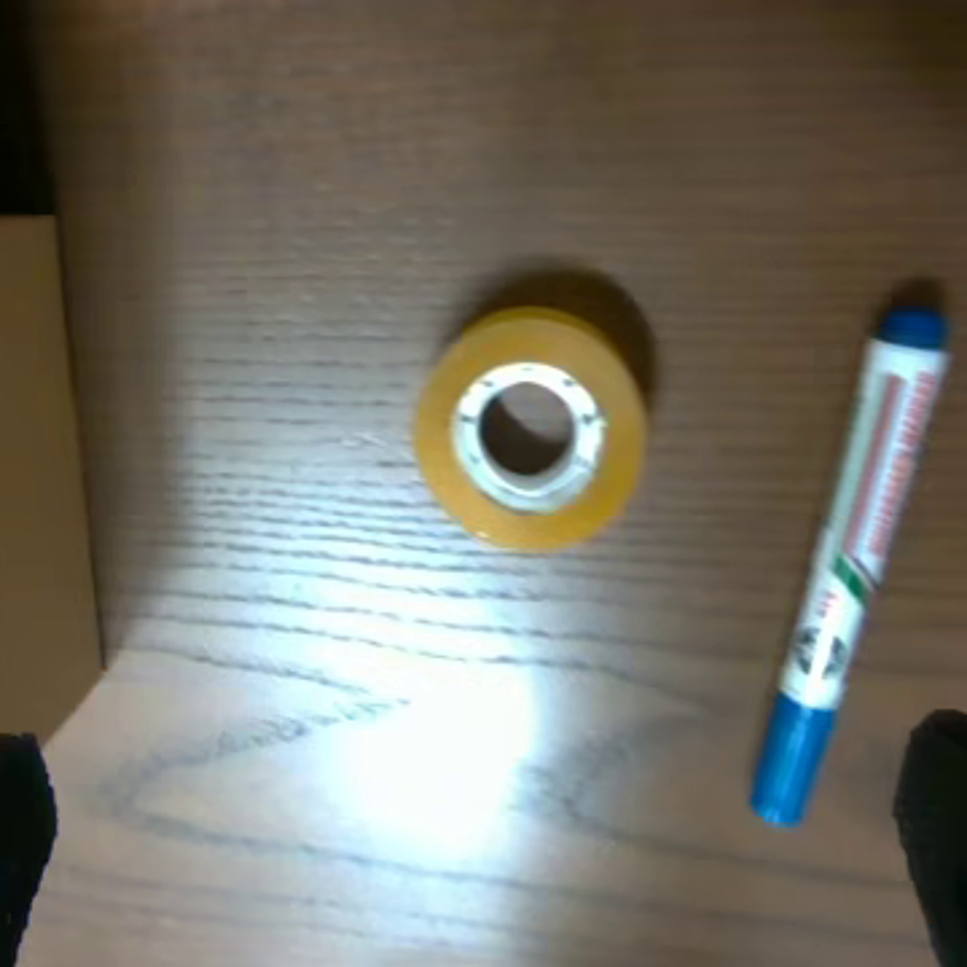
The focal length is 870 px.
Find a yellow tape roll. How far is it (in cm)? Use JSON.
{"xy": [530, 511], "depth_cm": 20.8}
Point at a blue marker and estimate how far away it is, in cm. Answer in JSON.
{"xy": [906, 347], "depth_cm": 19.0}
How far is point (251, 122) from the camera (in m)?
0.202
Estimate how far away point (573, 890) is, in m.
0.267
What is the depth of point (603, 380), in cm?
19.5
